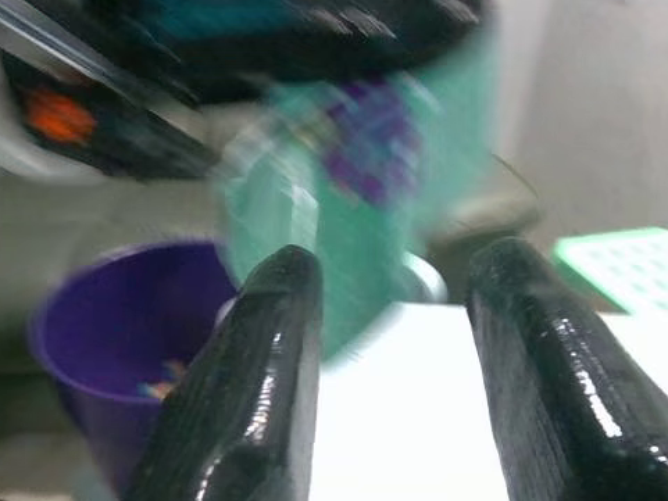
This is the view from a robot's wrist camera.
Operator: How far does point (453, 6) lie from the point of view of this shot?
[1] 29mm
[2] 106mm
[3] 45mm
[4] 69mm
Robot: 2
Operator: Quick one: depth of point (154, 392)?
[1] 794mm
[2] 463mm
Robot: 1
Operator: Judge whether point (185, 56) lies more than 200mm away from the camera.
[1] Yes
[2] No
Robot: 2
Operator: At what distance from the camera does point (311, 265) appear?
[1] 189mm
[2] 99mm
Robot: 2
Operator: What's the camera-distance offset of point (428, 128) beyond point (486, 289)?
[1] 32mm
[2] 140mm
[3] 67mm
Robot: 1
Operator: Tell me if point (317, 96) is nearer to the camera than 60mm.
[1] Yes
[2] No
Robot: 2
